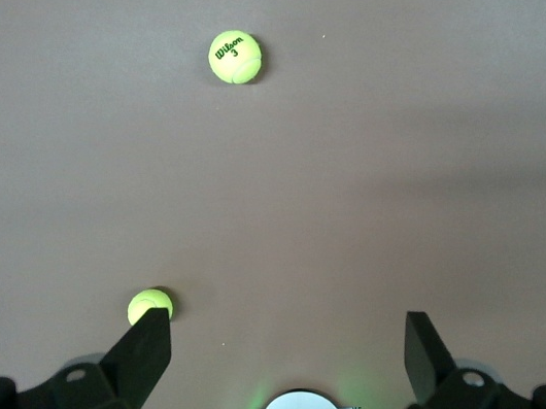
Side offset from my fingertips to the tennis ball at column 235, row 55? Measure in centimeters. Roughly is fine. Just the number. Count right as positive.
-9
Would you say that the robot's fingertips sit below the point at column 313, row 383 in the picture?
no
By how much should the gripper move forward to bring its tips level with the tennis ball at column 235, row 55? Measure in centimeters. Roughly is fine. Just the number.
36
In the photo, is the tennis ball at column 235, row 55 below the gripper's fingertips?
no
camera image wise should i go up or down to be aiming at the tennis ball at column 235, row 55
up
